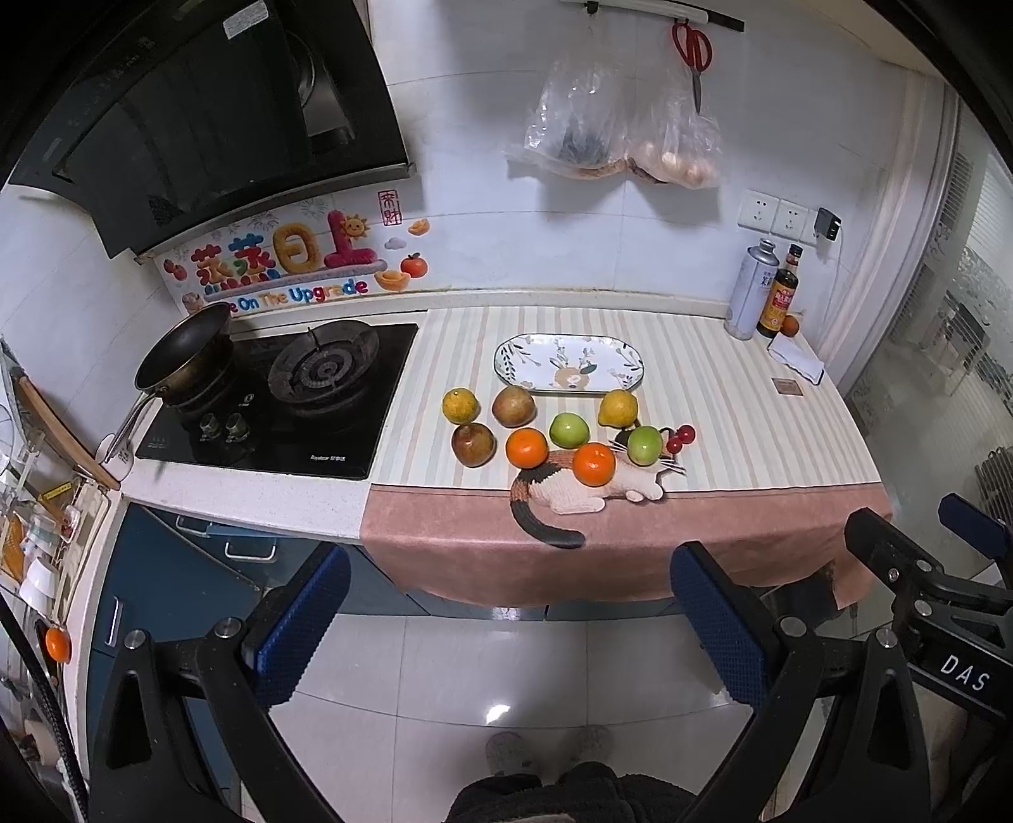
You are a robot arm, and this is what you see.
At its longest, the plate located at <561, 364> measures roughly 28.0 centimetres.
The plate located at <561, 364> lies at a distance from the stove located at <297, 404> of about 50.7 centimetres.
The stove is at a depth of 64.9 centimetres.
The distance between the camera and the plate located at <561, 364> comes out to 72.5 centimetres.
